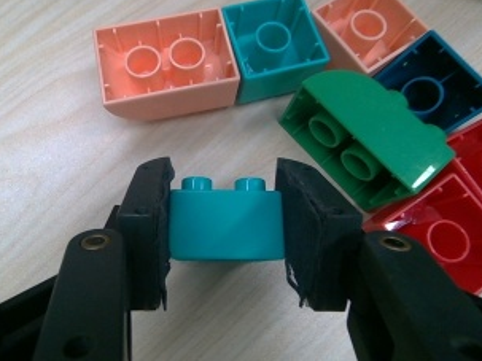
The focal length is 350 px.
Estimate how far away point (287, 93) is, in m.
0.14
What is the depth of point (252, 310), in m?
0.12
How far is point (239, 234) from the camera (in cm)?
9.2
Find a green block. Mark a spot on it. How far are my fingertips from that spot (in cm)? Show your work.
Where the fingertips would meet: pixel (223, 193), depth ~ 11.4 cm
Green block: pixel (382, 151), depth ~ 10.3 cm
Forward = object depth - fingertip depth = 10.3 - 11.4 = -1.1 cm
Right of the fingertips ~ 4.7 cm
Down from the fingertips ~ -1.3 cm
Straight-line distance = sqrt(forward**2 + right**2 + down**2) = sqrt((-1.1)**2 + 4.7**2 + (-1.3)**2) = 5.0 cm
